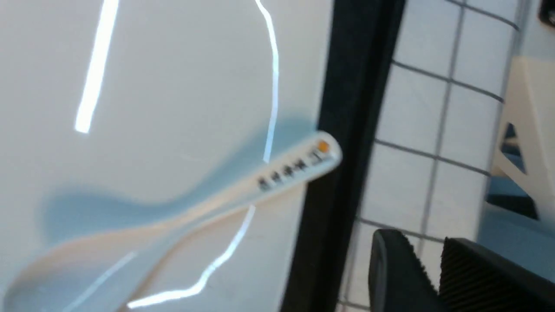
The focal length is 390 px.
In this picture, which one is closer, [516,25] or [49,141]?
[49,141]

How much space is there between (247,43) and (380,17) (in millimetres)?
81

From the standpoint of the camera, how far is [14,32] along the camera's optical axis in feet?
0.614

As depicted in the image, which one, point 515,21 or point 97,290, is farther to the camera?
point 515,21

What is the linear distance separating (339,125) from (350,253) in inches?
2.98

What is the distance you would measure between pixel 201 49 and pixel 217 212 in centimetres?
8.8

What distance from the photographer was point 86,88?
19.9cm

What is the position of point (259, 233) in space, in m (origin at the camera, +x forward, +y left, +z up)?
(0.222, 0.011, -0.041)

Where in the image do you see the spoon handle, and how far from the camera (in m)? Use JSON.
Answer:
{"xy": [295, 167], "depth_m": 0.216}

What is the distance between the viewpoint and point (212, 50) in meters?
0.211

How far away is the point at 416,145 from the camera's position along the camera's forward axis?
0.235m

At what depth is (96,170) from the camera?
20.2cm

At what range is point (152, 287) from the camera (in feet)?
0.691

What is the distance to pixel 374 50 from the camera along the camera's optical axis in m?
0.229

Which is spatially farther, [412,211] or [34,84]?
[412,211]

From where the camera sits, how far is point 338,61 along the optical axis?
0.738 feet

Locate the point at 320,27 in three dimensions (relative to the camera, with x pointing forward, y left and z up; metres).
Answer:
(0.220, -0.023, 0.075)

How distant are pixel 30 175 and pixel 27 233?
2.9cm
